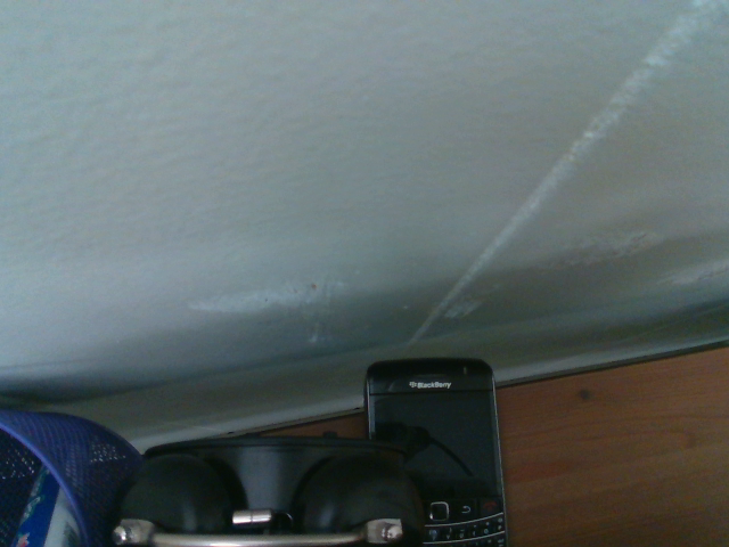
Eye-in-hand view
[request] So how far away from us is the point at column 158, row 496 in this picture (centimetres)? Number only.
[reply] 21
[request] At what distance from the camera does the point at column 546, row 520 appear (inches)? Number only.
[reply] 13
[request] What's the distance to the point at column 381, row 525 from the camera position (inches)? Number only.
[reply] 8
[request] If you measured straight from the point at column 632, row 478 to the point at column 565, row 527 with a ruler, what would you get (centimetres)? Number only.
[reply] 4
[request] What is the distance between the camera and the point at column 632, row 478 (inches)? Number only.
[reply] 14
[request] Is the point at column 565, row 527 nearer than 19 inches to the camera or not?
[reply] yes
